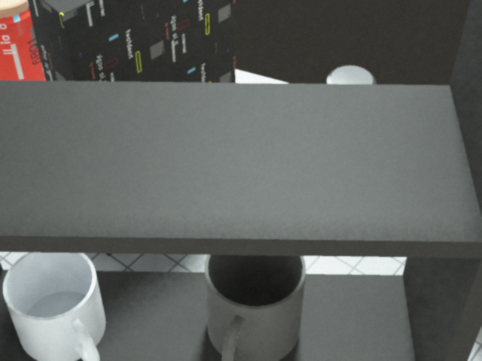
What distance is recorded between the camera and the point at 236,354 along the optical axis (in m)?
0.749

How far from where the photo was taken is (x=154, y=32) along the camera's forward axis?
2.418 ft

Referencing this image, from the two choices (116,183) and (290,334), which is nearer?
(116,183)

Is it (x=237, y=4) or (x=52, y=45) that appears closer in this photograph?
(x=52, y=45)

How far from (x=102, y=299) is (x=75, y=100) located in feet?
0.845

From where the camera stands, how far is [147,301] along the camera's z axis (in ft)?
2.696

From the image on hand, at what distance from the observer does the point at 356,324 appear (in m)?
0.803

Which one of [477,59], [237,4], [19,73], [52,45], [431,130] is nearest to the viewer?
[477,59]

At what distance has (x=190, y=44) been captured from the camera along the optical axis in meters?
0.782

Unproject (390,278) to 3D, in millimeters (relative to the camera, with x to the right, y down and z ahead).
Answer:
(154, 101, 841)

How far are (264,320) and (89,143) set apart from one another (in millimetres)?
227

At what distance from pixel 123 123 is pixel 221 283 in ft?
0.774

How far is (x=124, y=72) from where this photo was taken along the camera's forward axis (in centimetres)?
73.8

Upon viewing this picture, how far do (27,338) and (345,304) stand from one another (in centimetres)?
31.0

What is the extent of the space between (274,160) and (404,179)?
3.72 inches

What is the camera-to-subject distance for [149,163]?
1.954 feet

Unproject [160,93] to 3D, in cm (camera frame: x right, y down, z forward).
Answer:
(-6.4, -6.9, 64.8)

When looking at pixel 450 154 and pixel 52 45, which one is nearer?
pixel 450 154

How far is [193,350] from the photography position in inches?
30.82

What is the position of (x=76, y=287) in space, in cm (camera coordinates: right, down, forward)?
(-16.5, 10.8, 81.8)

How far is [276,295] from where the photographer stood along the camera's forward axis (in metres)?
0.822

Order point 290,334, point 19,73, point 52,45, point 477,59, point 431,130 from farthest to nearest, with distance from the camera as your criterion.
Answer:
1. point 19,73
2. point 290,334
3. point 52,45
4. point 431,130
5. point 477,59

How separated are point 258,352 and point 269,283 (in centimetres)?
8.6
